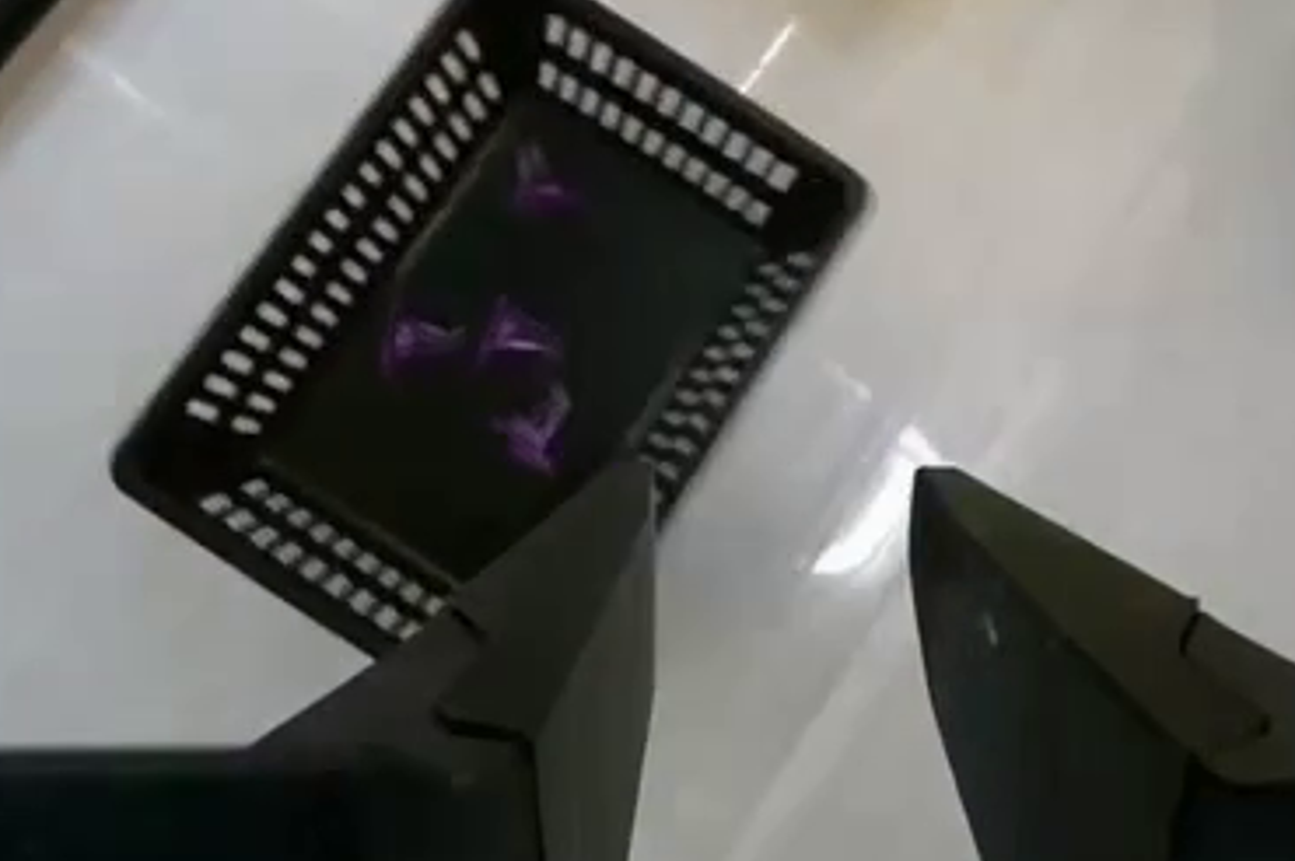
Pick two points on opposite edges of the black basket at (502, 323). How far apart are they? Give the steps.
Real span ≈ 15.4 cm
Edge pixels: (304, 607), (683, 60)
Span in the image = √((683 - 304)² + (607 - 60)²) = 665 px
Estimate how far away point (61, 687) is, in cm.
29.2
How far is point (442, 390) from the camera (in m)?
0.307
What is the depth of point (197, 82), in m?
0.319
